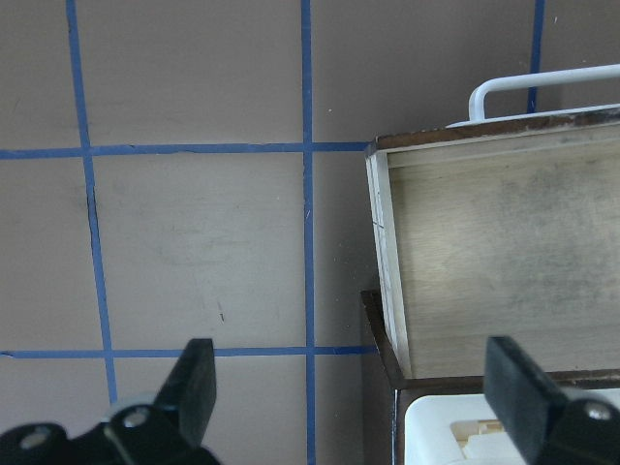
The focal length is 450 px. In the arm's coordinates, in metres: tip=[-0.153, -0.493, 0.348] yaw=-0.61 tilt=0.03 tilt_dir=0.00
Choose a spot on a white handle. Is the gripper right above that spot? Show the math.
White handle: pixel (567, 77)
Where the gripper would land: (327, 206)
Offset right in the picture ≈ 0.179 m
Offset up in the picture ≈ 0.115 m
Picture right, in the arm's axes = (cos(yaw), sin(yaw)) = (cos(-0.61), sin(-0.61)) = (0.820, -0.573)
Picture up, in the arm's axes = (-sin(yaw), cos(yaw)) = (0.573, 0.820)
Move = offset right × picture right + offset up × picture up = 0.179 × (0.820, -0.573) + 0.115 × (0.573, 0.820) = (0.213, -0.008) m
Goal = tip + move = (-0.153, -0.493) + (0.213, -0.008) = (0.060, -0.501) m
Distance to move = √(0.213² + (-0.008)²) = 0.213 m
Lined up (within 0.02 m)? 0.213 ≥ 0.02, so no
